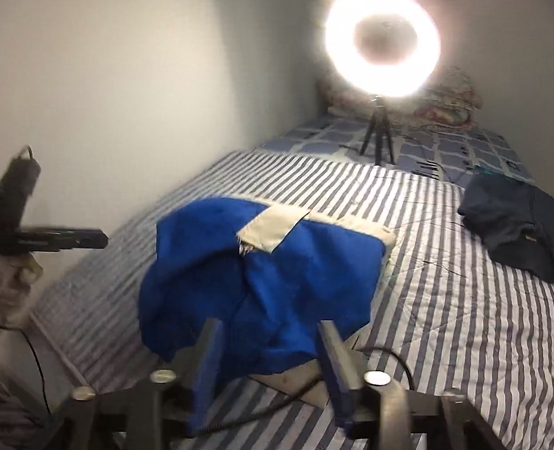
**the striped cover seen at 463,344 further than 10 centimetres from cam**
yes

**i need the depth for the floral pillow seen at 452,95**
90.0 centimetres

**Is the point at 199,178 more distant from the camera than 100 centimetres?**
no

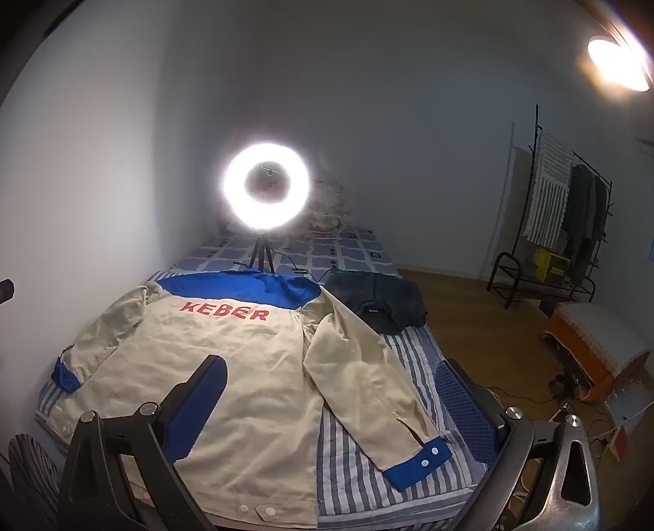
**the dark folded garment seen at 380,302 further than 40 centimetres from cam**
yes

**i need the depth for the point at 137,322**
53.9 centimetres

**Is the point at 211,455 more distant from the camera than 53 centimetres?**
no

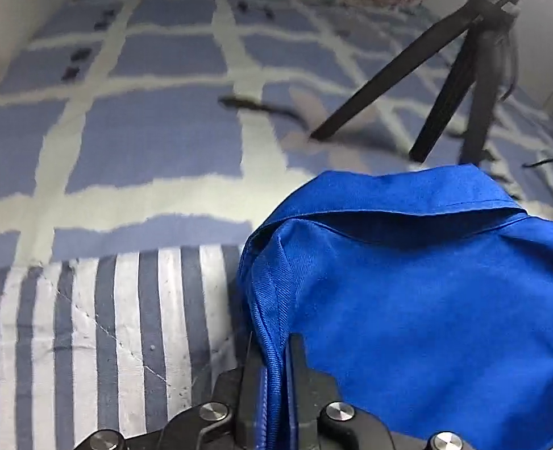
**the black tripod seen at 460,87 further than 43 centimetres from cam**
no

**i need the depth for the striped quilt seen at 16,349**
11.8 centimetres

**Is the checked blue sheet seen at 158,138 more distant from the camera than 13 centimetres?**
yes

